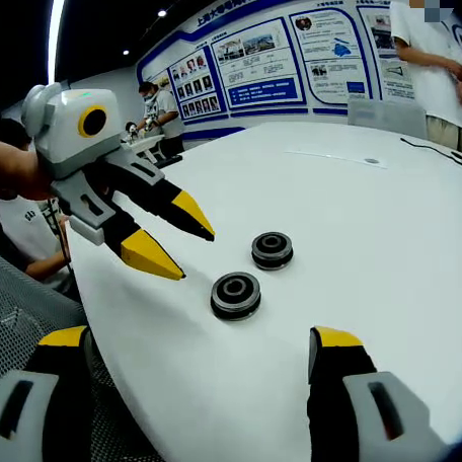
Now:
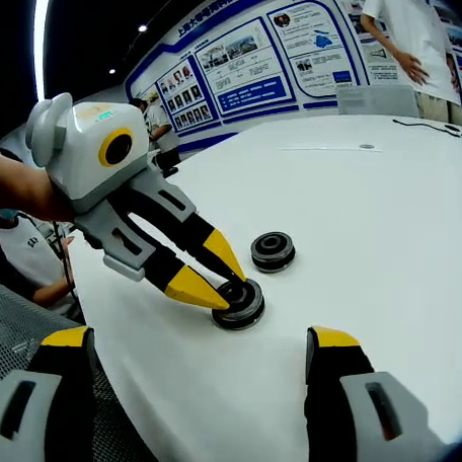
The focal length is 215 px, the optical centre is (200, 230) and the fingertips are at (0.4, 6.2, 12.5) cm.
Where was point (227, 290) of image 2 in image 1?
[227, 282]
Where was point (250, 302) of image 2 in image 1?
[248, 296]
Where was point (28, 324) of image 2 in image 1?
[25, 299]
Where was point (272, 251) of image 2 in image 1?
[271, 250]
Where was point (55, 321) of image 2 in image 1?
[50, 298]
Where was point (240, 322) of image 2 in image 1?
[237, 314]
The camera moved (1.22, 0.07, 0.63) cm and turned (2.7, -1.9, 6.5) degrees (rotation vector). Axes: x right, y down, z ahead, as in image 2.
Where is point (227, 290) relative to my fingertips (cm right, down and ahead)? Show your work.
Same point in image 1: (227, 282)
Lens distortion: small
With the camera's turn undone = (227, 282) rotated by (-2.7, 1.9, -6.5) degrees = (241, 289)
Disparity in x = 241 - 227 = 14 px
Pixels from centre = 241 - 200 = 41 px
Depth = (focal length * move right - pixels from centre * move ahead) / disparity = (215 * 1.22 - 41 * 0.63) / 14 = (262.3 - 25.83) / 14 = 236.47 / 14 = 16.9 cm
Right of the camera ~ 2.2 cm
Down from the camera ~ 4.9 cm
Offset = (right, down, depth) - fingertips = (2.2, 4.9, 16.9) - (0.4, 6.2, 12.5) = (1.8, -1.3, 4.4) cm
Between the fingers? no
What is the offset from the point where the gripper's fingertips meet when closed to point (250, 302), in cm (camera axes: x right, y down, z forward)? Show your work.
Same point in image 1: (248, 296)
Lens distortion: small
With the camera's turn undone = (248, 296) rotated by (-2.7, 1.9, -6.5) degrees = (264, 301)
Disparity in x = 264 - 250 = 14 px
Pixels from centre = 264 - 200 = 64 px
Depth = (focal length * move right - pixels from centre * move ahead) / disparity = (215 * 1.22 - 64 * 0.63) / 14 = (262.3 - 40.32) / 14 = 221.98 / 14 = 15.9 cm
Right of the camera ~ 3.9 cm
Down from the camera ~ 5.7 cm
Offset = (right, down, depth) - fingertips = (3.9, 5.7, 15.9) - (0.4, 6.2, 12.5) = (3.5, -0.5, 3.4) cm
Between the fingers? no
